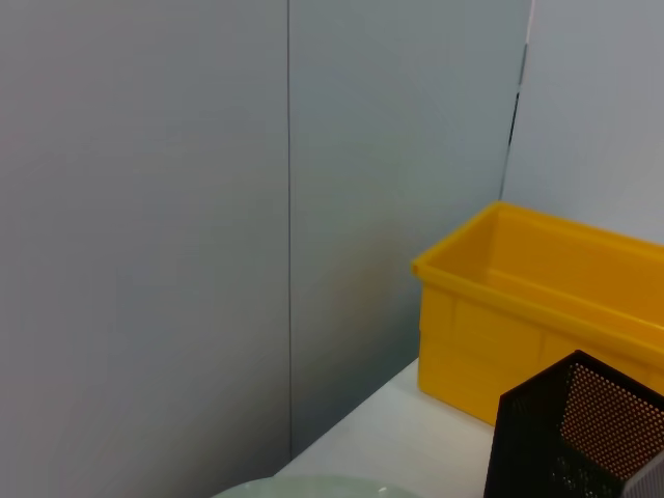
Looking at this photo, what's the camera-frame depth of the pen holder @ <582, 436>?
About 37.6 centimeters
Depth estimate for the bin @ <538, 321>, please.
About 39.1 centimeters
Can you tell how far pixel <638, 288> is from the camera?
About 47.6 centimeters
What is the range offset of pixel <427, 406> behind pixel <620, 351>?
About 11.7 centimeters
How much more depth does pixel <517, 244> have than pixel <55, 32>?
About 25.9 centimeters
